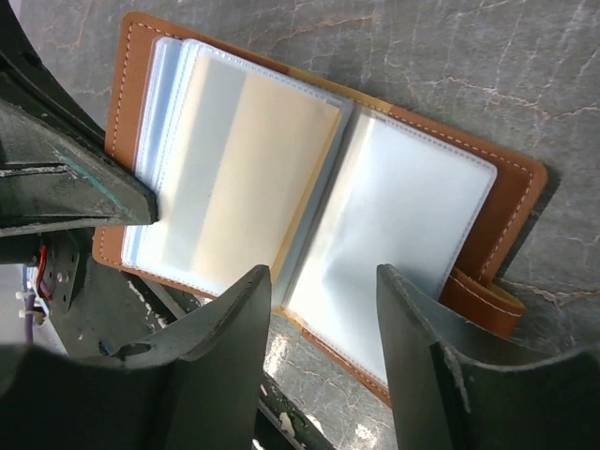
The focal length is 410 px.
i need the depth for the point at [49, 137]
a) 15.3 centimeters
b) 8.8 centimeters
a

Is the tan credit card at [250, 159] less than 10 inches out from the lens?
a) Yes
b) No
a

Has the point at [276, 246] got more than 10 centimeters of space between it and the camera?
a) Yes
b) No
a

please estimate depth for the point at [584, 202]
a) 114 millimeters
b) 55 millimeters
a

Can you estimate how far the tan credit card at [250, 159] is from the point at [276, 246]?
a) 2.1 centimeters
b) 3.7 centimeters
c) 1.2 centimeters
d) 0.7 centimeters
b

